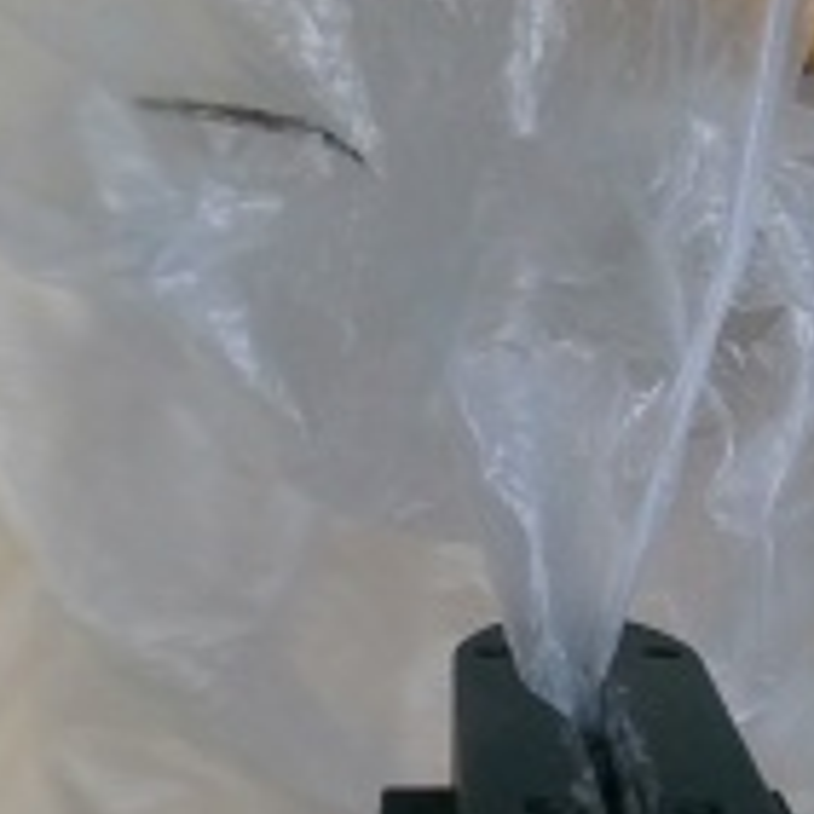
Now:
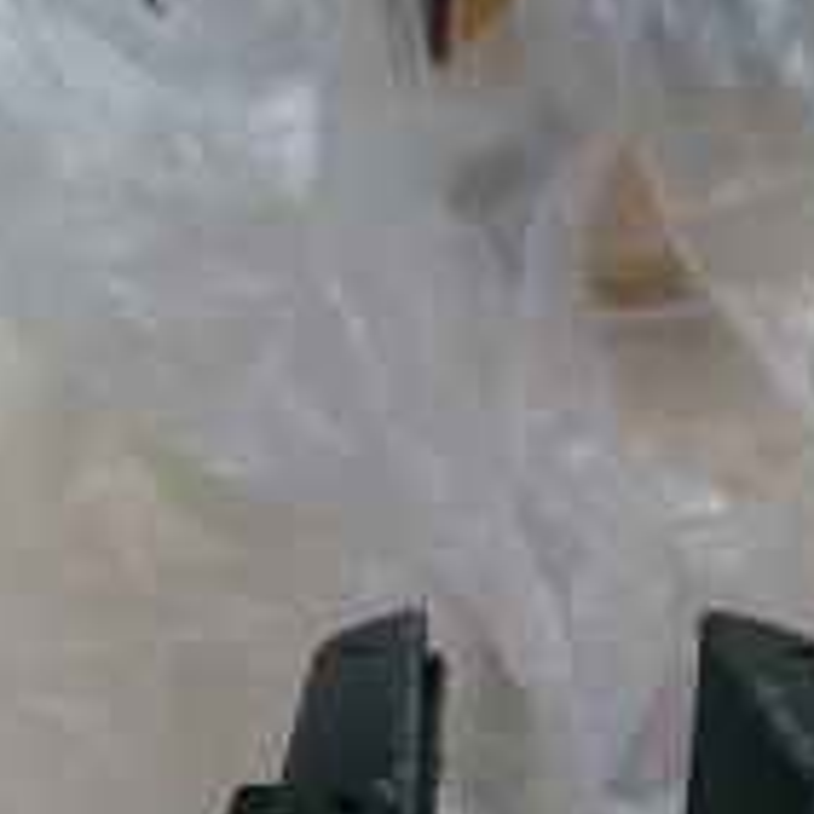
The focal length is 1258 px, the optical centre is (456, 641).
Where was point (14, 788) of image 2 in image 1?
out of view
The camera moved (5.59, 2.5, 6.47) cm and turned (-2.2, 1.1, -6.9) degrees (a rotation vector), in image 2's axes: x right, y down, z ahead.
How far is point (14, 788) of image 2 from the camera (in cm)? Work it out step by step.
Match in image 1: out of view, so can't triangulate
Depth ≈ 15.9 cm
